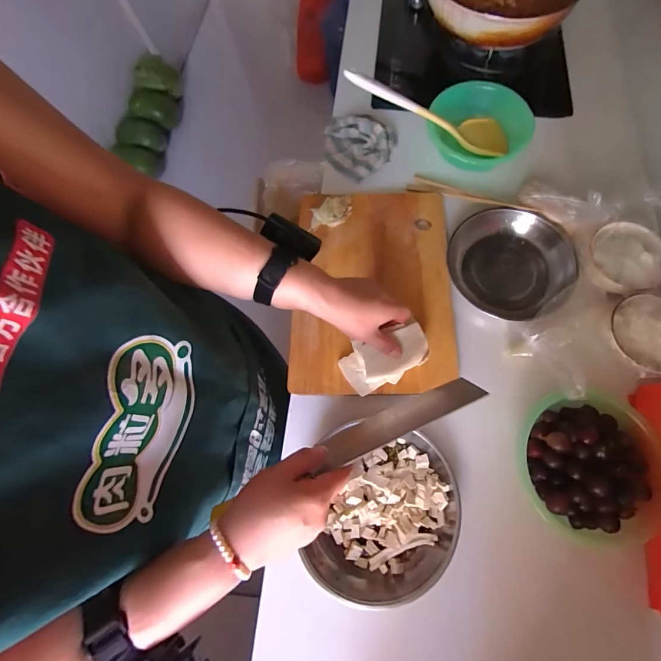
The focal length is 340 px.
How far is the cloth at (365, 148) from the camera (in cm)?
64.6
